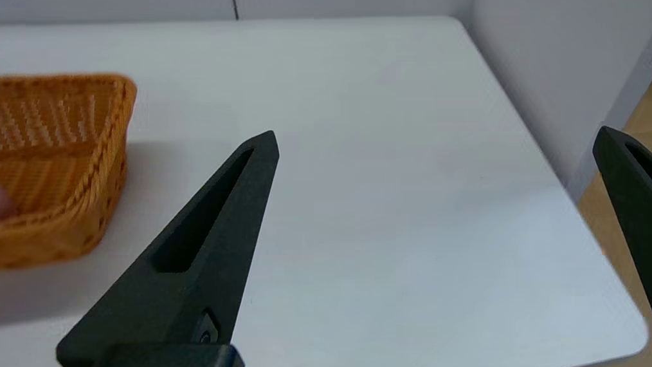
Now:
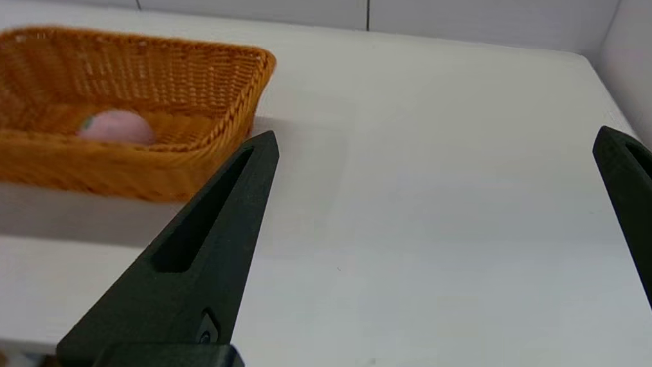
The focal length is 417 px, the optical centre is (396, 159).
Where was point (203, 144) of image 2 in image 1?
[69, 206]
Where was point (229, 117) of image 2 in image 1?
[93, 168]
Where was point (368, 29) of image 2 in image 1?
[236, 17]
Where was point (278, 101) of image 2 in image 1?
[148, 120]
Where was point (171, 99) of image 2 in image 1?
[18, 144]
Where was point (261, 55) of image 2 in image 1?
[117, 83]
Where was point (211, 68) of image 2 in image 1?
[60, 103]
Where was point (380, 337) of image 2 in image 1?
[295, 352]
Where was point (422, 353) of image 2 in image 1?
[335, 357]
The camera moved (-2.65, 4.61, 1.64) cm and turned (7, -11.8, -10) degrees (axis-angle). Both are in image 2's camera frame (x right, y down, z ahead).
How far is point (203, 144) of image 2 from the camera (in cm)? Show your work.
Match in image 1: (69, 206)
Lens distortion: small
With the camera's turn undone = (69, 206) rotated by (-7, 11.8, 10) degrees = (180, 205)
Shift in y = 205 − 144 = 61 px
Pixels from centre = 205 − 159 = 46 px
Depth = (focal length × move down − pixels from centre × move ahead) / shift = (417 × 4.61 − 46 × 1.64) / 61 = (1922.37 − 75.44) / 61 = 1846.93 / 61 = 30.3 cm
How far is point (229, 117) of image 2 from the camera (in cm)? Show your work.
Match in image 1: (93, 168)
Lens distortion: small
With the camera's turn undone = (93, 168) rotated by (-7, 11.8, 10) degrees = (206, 175)
Shift in y = 175 − 117 = 58 px
Pixels from centre = 175 − 159 = 16 px
Depth = (focal length × move down − pixels from centre × move ahead) / shift = (417 × 4.61 − 16 × 1.64) / 58 = (1922.37 − 26.24) / 58 = 1896.13 / 58 = 32.7 cm
